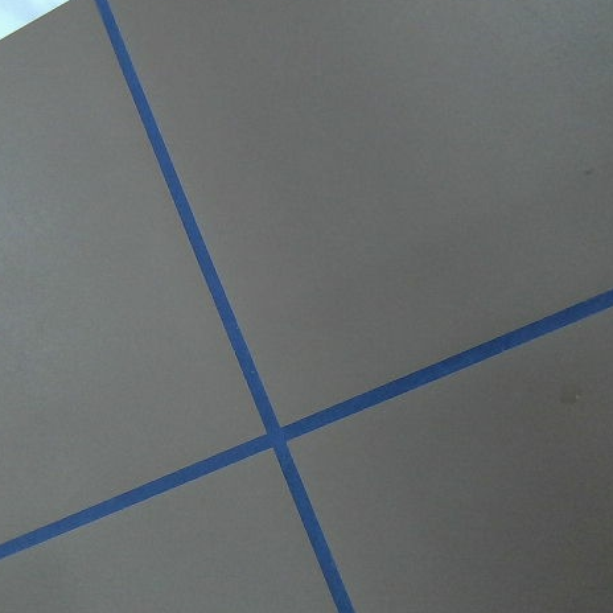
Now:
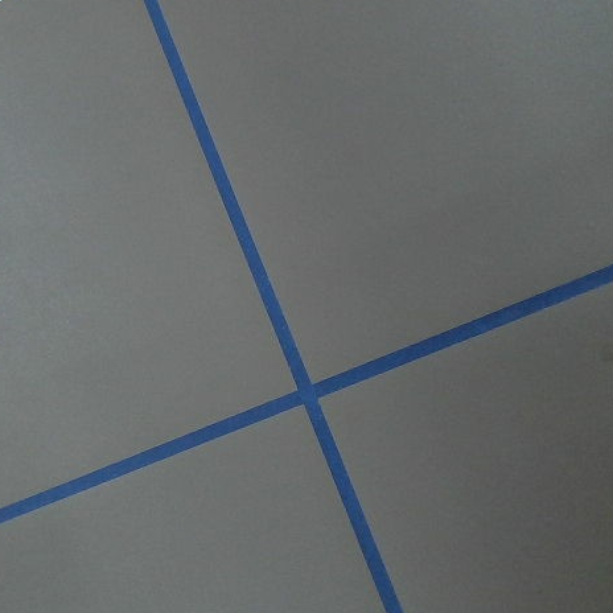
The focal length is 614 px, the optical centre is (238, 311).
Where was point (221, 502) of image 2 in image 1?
[194, 545]
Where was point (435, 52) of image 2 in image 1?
[394, 100]
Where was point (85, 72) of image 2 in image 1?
[58, 121]
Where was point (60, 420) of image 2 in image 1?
[36, 465]
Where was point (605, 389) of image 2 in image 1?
[565, 430]
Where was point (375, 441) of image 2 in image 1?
[343, 483]
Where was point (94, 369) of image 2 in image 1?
[69, 413]
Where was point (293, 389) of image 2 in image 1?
[263, 432]
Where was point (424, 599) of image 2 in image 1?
out of view
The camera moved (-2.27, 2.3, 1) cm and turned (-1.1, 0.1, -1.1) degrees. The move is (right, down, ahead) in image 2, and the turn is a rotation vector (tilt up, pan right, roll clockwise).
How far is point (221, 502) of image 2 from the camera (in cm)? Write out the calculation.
Match in image 1: (194, 545)
Lens distortion: small
Corrected for the turn = (194, 545) rotated by (1.1, -0.1, 1.1) degrees = (189, 531)
Parallax in x = 189 - 221 = -32 px
Pixels from centre = 189 - 238 = -49 px
Depth = (focal length * move right - pixels from centre * move ahead) / parallax = (614 * (-2.27) - (-49) * 1) / (-32) = (-1393.78 - (-49)) / (-32) = -1344.78 / (-32) = 42.0 cm
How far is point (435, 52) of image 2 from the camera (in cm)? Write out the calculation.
Match in image 1: (394, 100)
Lens distortion: small
Corrected for the turn = (394, 100) rotated by (1.1, -0.1, 1.1) degrees = (398, 90)
Parallax in y = 90 - 52 = 38 px
Pixels from centre = 90 - 311 = -221 px
Depth = (focal length * move down - pixels from centre * move ahead) / parallax = (614 * 2.3 - (-221) * 1) / 38 = (1412.2 - (-221)) / 38 = 1633.2 / 38 = 43.0 cm
